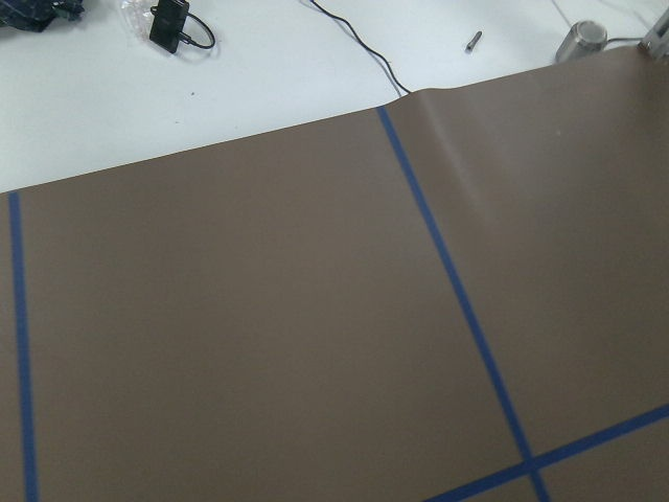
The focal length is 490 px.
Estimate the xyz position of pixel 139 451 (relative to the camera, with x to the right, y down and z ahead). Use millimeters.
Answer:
(-165, 166, 409)

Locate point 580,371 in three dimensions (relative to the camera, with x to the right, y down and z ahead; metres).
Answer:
(0.232, 0.112, 0.459)

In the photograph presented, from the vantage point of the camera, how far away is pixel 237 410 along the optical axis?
42.6 cm

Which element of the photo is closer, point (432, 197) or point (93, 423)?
point (93, 423)

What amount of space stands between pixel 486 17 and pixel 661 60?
0.272 meters

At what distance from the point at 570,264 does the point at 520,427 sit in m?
0.178

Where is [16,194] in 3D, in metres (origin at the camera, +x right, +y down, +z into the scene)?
(-0.326, -0.061, 0.495)

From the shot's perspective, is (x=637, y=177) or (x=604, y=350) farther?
(x=637, y=177)

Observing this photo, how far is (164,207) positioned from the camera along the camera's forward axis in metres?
0.499

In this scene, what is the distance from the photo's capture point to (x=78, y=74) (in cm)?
68.4

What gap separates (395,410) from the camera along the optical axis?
435mm

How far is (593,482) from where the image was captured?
0.421 metres

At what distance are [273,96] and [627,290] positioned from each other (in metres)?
0.507

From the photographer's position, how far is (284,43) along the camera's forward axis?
734mm

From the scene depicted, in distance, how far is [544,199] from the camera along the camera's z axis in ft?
1.745

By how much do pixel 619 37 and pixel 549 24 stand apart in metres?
0.116

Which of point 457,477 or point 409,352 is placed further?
point 409,352

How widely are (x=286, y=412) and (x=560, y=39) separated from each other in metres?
0.717

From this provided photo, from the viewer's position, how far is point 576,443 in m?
0.433

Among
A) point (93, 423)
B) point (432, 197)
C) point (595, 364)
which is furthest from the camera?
point (432, 197)

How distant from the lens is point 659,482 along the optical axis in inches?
16.71

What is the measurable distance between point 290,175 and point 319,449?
0.276 metres

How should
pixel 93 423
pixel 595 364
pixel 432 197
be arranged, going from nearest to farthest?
pixel 93 423 → pixel 595 364 → pixel 432 197
